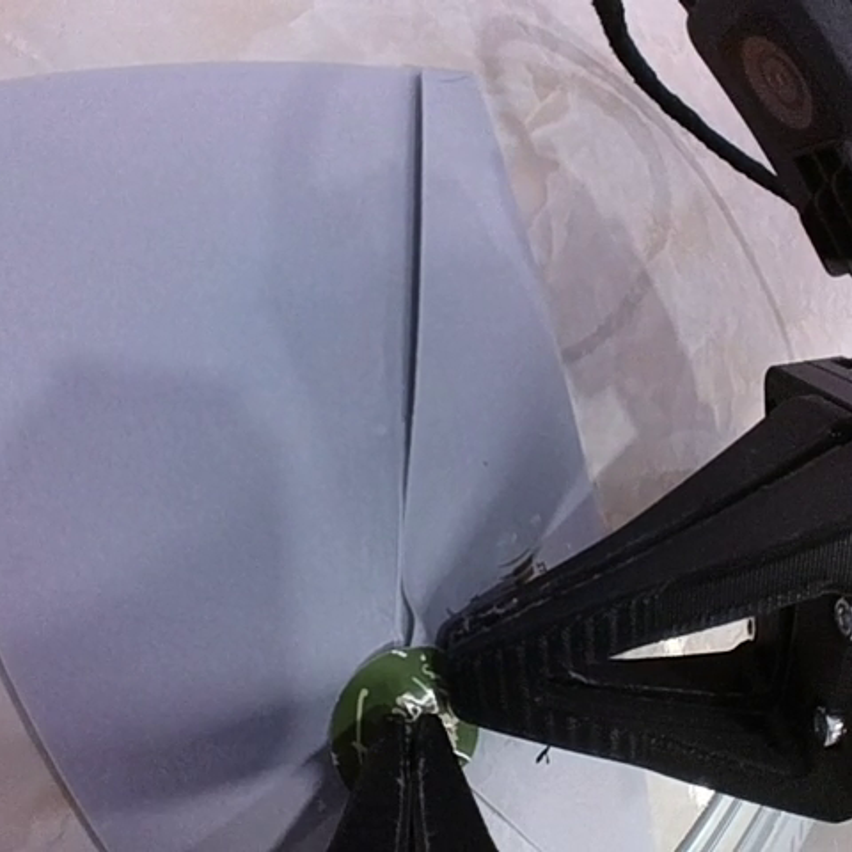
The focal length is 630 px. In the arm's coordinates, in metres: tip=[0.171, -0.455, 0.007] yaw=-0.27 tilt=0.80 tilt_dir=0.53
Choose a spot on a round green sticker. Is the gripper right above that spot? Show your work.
Round green sticker: at (377, 703)
Where the gripper would land: (394, 730)
Offset right in the image: about -0.005 m
Offset up in the image: about 0.008 m
Image right, in the arm's axes = (cos(yaw), sin(yaw)) = (cos(-0.27), sin(-0.27)) = (0.964, -0.267)
Image up, in the arm's axes = (-sin(yaw), cos(yaw)) = (0.267, 0.964)
Move = offset right * image right + offset up * image up = -0.005 * (0.964, -0.267) + 0.008 * (0.267, 0.964) = (-0.003, 0.009) m
Target = tip + move = (0.171, -0.455) + (-0.003, 0.009) = (0.168, -0.446) m
Distance to move = sqrt((-0.003)^2 + 0.009^2) = 0.009 m
Lined up (within 0.02 m)? 0.009 < 0.02, so yes
